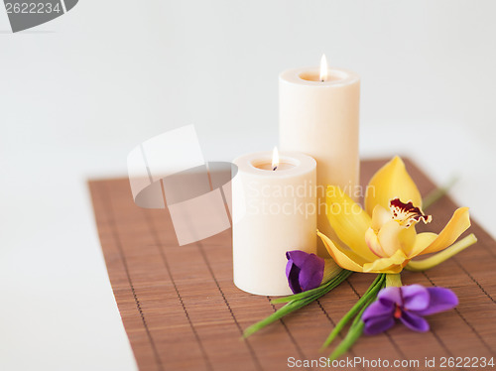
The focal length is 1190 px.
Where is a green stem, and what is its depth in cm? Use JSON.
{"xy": [298, 303], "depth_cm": 89.8}
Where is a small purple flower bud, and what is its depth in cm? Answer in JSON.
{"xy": [304, 271], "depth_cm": 89.8}
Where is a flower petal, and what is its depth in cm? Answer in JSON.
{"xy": [348, 221], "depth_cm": 93.7}
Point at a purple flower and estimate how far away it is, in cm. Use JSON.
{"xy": [407, 308], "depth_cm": 87.0}
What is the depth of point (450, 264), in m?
0.974
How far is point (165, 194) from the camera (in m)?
1.110
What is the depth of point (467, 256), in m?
0.986
